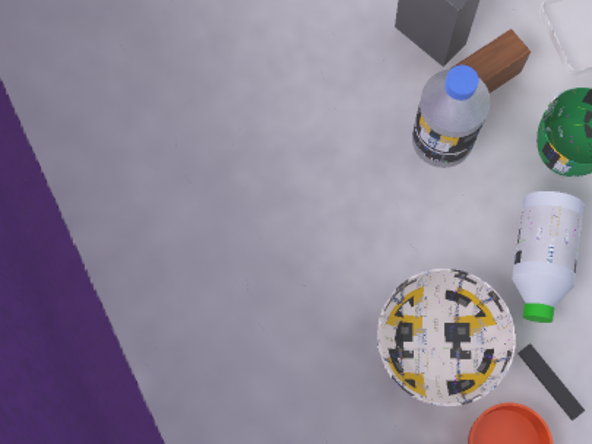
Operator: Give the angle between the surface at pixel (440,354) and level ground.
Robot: 0°.
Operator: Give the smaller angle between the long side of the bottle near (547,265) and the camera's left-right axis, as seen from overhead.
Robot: 78°.
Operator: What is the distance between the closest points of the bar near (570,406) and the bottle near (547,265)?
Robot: 2 centimeters.
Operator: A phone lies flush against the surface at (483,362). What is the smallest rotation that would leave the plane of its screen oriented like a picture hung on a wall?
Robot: 40°.
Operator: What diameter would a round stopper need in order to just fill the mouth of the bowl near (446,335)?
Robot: 13 centimeters.
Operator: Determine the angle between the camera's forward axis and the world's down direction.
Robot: 17°.
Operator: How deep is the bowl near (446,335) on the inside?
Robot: 6 centimeters.
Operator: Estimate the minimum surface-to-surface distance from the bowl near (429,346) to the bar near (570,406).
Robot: 3 centimeters.
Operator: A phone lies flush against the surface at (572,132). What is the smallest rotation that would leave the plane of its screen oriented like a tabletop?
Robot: 0°.
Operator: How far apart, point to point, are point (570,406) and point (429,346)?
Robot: 15 centimeters.
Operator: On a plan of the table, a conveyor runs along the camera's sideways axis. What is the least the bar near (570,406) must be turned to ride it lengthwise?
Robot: 54°.
